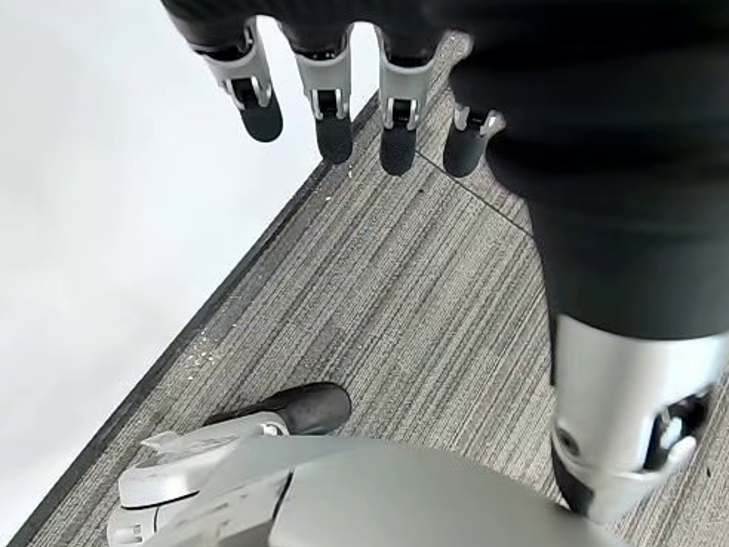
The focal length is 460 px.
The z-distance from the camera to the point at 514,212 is 0.685 metres.
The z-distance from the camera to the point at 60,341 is 0.347 metres.
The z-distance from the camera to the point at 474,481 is 0.090 metres.
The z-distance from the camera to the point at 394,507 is 0.085 metres.
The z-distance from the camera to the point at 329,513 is 0.088 metres.
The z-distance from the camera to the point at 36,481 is 0.461 metres.
